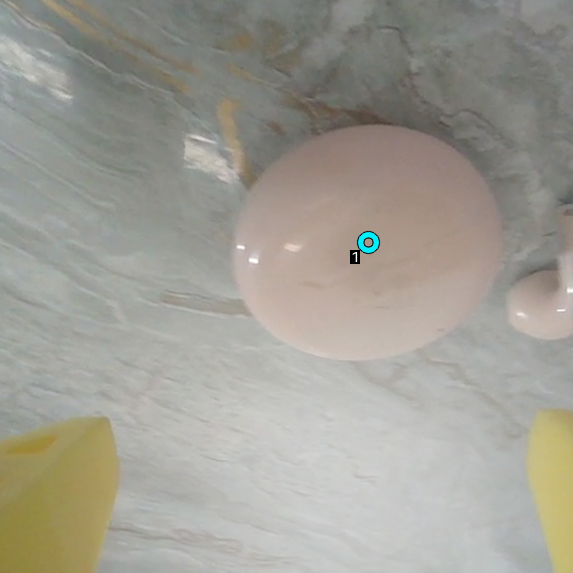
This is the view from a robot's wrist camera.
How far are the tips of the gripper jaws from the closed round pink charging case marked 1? approximately 3.4 centimetres
